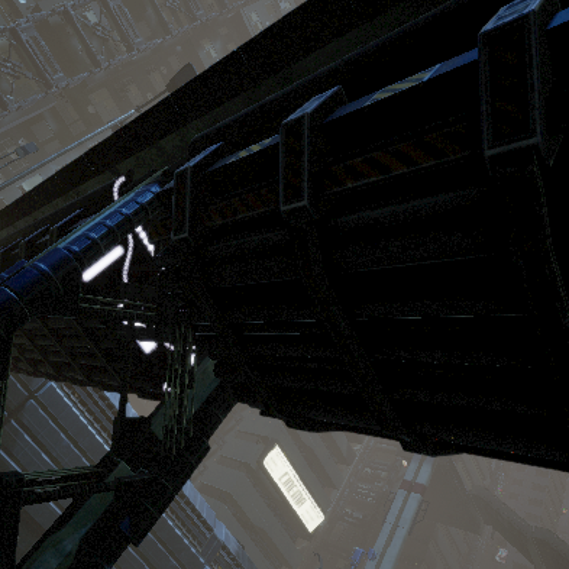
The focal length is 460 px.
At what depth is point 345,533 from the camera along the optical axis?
56345mm

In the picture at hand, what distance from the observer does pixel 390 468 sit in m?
60.1

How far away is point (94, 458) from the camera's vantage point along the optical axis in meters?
17.7

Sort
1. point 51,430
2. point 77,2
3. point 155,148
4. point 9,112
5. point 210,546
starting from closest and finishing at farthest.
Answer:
point 155,148 < point 51,430 < point 210,546 < point 9,112 < point 77,2

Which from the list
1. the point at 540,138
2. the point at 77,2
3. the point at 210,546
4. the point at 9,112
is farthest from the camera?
the point at 77,2

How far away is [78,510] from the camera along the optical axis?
501 cm

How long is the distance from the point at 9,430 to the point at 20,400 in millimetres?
1107

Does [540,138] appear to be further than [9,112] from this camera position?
No

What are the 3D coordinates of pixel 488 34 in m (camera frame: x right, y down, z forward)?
(0.99, -1.25, 2.51)

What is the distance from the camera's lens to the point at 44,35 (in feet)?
103

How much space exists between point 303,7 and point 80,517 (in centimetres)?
578

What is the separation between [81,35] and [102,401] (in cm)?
2652

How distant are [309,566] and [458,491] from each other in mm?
18689

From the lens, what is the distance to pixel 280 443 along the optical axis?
138ft

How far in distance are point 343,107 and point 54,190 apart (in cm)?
695

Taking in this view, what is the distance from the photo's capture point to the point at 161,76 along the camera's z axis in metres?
39.2

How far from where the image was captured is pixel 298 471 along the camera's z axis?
43.6 metres

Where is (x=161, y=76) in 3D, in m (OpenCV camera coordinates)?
(-10.79, -18.01, 39.20)

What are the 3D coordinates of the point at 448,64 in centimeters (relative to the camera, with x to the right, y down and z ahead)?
(94, -130, 293)

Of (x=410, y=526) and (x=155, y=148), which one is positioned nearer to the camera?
(x=155, y=148)

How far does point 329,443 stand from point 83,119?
39.2 m

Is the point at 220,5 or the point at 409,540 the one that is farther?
the point at 409,540

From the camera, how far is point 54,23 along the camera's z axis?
30.6m
